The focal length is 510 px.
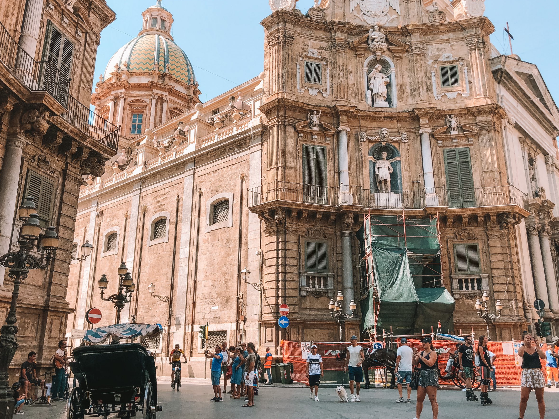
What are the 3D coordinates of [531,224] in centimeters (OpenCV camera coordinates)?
(1291, 77, 2643)

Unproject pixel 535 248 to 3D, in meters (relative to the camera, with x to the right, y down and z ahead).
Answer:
(13.03, 1.99, 26.24)

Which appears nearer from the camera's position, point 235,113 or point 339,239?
point 339,239

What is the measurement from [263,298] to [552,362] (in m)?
11.0

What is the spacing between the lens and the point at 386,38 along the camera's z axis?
1010 inches

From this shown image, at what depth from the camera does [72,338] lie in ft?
77.6

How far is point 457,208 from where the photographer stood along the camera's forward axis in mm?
22631

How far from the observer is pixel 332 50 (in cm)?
2552

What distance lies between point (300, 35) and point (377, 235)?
10.6 m

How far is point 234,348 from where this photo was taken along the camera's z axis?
1386 cm

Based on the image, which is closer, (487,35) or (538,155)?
(487,35)

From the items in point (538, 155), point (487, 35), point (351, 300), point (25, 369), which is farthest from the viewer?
point (538, 155)

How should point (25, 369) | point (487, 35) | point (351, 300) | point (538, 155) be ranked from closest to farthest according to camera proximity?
1. point (25, 369)
2. point (351, 300)
3. point (487, 35)
4. point (538, 155)

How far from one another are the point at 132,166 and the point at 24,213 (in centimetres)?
2651

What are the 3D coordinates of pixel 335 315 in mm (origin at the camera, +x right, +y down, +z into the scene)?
(2298, 4307, 20953)

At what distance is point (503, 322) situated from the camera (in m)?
21.4

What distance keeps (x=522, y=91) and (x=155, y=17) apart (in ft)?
142

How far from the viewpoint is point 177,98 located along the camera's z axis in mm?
49483

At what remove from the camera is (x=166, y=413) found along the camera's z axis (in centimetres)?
1046

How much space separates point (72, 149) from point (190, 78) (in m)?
39.5

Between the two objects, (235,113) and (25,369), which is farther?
(235,113)

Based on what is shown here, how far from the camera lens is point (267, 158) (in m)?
23.7

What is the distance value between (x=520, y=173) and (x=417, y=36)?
8.88 meters
